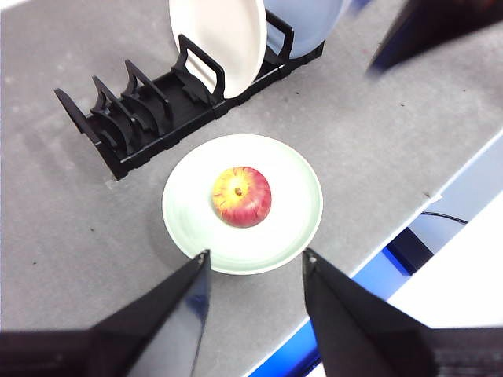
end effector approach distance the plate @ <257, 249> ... 27.8 cm
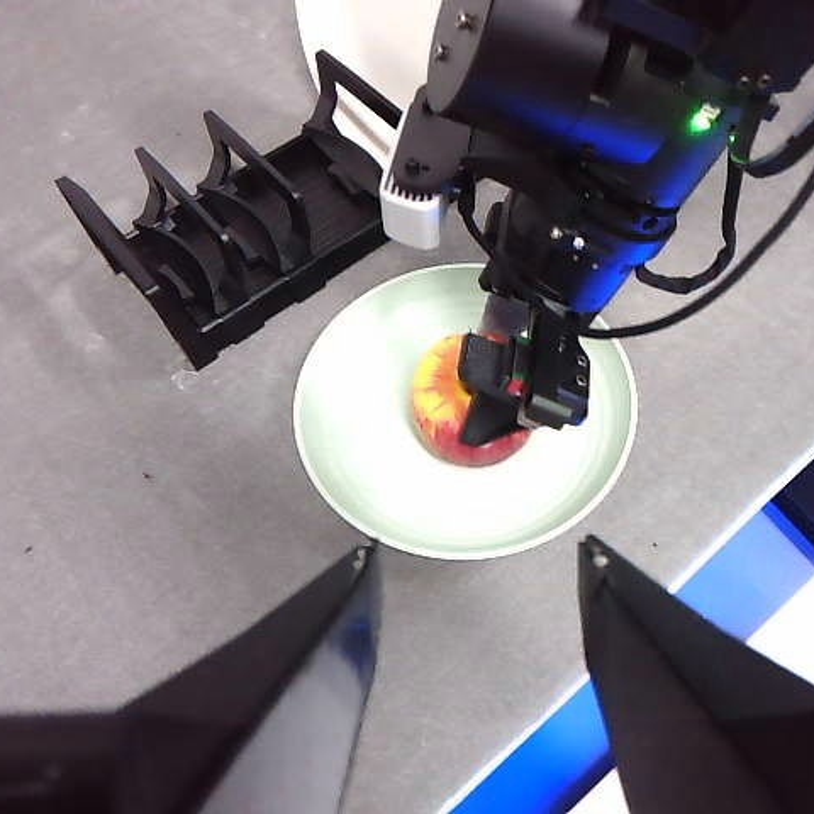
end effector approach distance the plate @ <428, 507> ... 28.7 cm
